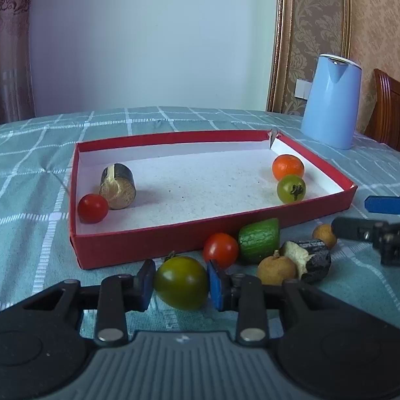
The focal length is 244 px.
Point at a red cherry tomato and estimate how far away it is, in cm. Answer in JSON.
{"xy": [93, 209], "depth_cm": 20.3}
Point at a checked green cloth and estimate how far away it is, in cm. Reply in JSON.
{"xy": [10, 195], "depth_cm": 23.6}
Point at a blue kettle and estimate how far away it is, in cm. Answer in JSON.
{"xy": [332, 101], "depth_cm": 46.4}
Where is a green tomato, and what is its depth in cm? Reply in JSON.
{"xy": [181, 282], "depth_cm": 12.8}
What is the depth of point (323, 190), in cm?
29.5
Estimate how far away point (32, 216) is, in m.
0.209
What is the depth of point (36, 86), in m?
1.016
